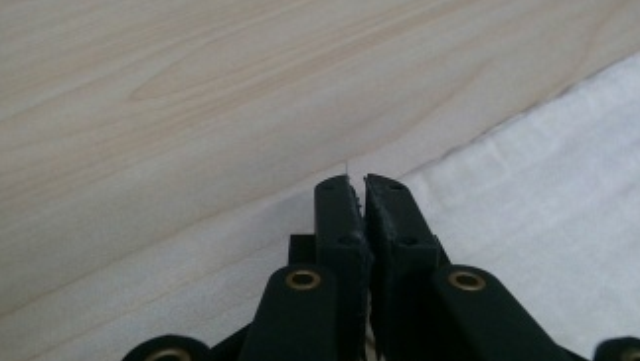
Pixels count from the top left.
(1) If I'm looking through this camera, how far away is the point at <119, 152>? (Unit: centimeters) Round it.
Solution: 13 centimetres
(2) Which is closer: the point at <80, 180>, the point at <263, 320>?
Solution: The point at <263, 320>
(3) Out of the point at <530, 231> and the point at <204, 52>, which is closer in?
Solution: The point at <530, 231>
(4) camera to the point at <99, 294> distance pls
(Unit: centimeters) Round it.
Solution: 11 centimetres
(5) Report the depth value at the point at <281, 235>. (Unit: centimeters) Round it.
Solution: 12 centimetres
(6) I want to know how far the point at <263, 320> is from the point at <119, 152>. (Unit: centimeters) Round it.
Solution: 9 centimetres
